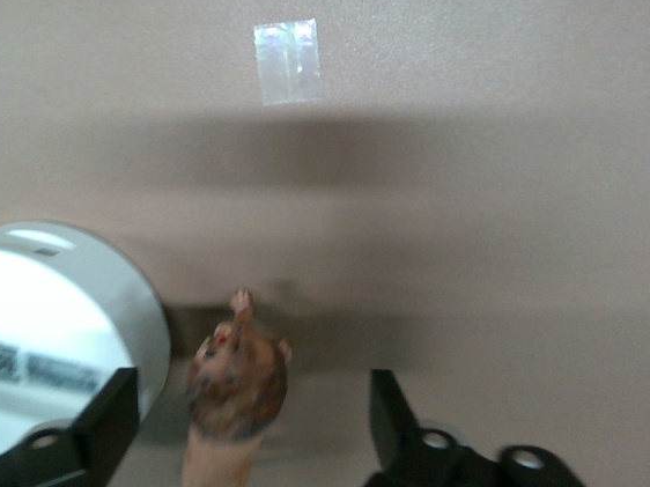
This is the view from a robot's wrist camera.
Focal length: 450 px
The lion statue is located 21 mm from the end effector's fingertips.
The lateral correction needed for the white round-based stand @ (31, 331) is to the left.
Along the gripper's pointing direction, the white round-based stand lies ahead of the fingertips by 23 mm.
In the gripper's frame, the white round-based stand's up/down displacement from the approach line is 11 mm up.
